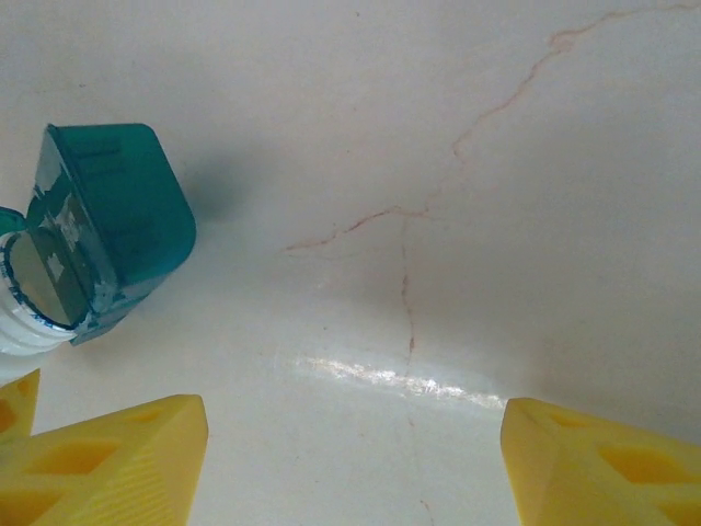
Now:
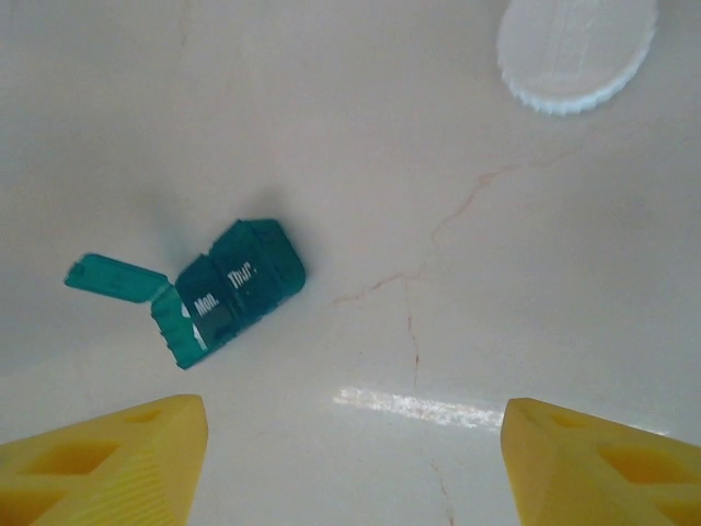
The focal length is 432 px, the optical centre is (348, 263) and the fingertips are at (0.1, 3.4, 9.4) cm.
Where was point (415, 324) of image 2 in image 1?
[412, 287]
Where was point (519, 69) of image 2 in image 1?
out of view
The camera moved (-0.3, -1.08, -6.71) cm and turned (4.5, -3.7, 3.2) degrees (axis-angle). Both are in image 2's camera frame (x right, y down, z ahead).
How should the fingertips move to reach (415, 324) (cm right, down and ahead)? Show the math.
Match in image 1: (412, 287)
Lens distortion: small
With the camera's turn undone = (412, 287) rotated by (-4.5, 3.7, -3.2) degrees = (444, 317)
Shift in x = 444 - 415 = 29 px
Pixels from centre = 444 - 348 = 96 px
Depth = (focal length * move right - pixels from centre * move ahead) / shift = (432 * (-0.3) - 96 * (-6.71)) / 29 = (-129.6 - (-644.16)) / 29 = 514.56 / 29 = 17.7 cm
Right of the camera = (x - centre x) * depth / focal length = (415 - 348) * 17.7 / 432 = 2.7 cm
Down from the camera = (y - centre y) * depth / focal length = (324 - 263) * 17.7 / 432 = 2.5 cm
Offset = (right, down, depth) - fingertips = (2.7, 2.5, 17.7) - (0.1, 3.4, 9.4) = (2.6, -0.9, 8.3) cm
Would the fingertips close on that exact spot? no
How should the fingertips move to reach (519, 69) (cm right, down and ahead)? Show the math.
Match in image 1: out of view, so can't triangulate
Depth by eye: about 13.0 cm
Right of the camera = (x - centre x) * depth / focal length = (519 - 348) * 13.0 / 432 = 5.1 cm
Down from the camera = (y - centre y) * depth / focal length = (69 - 263) * 13.0 / 432 = -5.8 cm
Offset = (right, down, depth) - fingertips = (5.1, -5.8, 13.0) - (0.1, 3.4, 9.4) = (5.0, -9.2, 3.6) cm
Would the fingertips close on that exact spot? no
